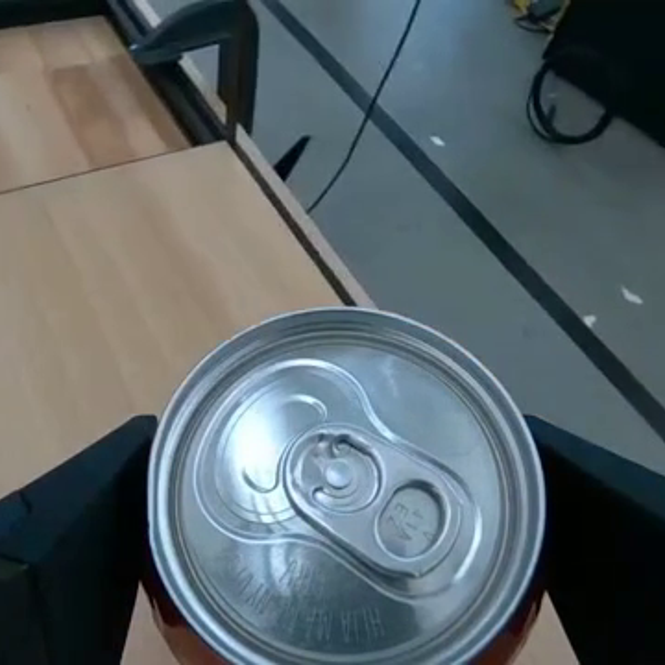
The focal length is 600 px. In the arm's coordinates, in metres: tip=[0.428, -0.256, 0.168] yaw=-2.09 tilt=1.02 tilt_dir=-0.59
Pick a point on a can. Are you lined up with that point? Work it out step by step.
Can: pixel (346, 483)
Spot straight below the gripper: (343, 437)
Offset right in the picture ≈ -0.005 m
Offset up in the picture ≈ -0.018 m
Picture right, in the arm's axes = (cos(yaw), sin(yaw)) = (cos(-2.09), sin(-2.09)) = (-0.496, -0.868)
Picture up, in the arm's axes = (-sin(yaw), cos(yaw)) = (0.868, -0.496)
Move = offset right * picture right + offset up * picture up = -0.005 * (-0.496, -0.868) + (-0.018) * (0.868, -0.496) = (-0.013, 0.013) m
Goal = tip + move = (0.428, -0.256) + (-0.013, 0.013) = (0.415, -0.243) m
Distance to move = sqrt((-0.013)^2 + 0.013^2) = 0.018 m
Lined up (within 0.02 m)? 0.018 < 0.02, so yes
